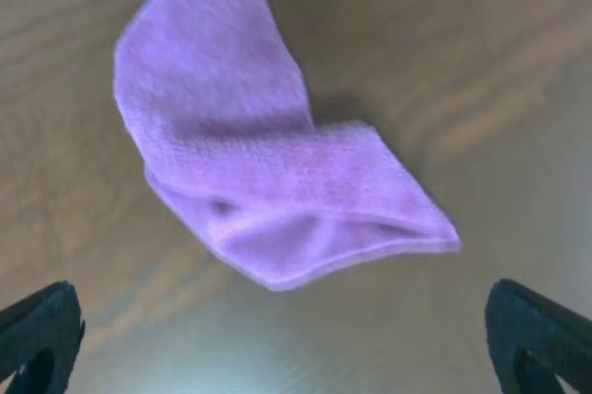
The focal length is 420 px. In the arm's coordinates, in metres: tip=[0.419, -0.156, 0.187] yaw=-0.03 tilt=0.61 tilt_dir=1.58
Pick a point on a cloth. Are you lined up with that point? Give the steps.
Cloth: at (296, 195)
Where the gripper would land, going straight down: (286, 266)
Offset right in the picture ≈ 0.007 m
Offset up in the picture ≈ 0.045 m
Picture right, in the arm's axes = (cos(yaw), sin(yaw)) = (cos(-0.03), sin(-0.03)) = (1.000, -0.030)
Picture up, in the arm's axes = (-sin(yaw), cos(yaw)) = (0.030, 1.000)
Move = offset right * picture right + offset up * picture up = 0.007 * (1.000, -0.030) + 0.045 * (0.030, 1.000) = (0.008, 0.045) m
Goal = tip + move = (0.419, -0.156) + (0.008, 0.045) = (0.427, -0.111) m
Length of the move = sqrt(0.008^2 + 0.045^2) = 0.046 m
Lined up (within 0.02 m)? 0.046 >= 0.02, so no
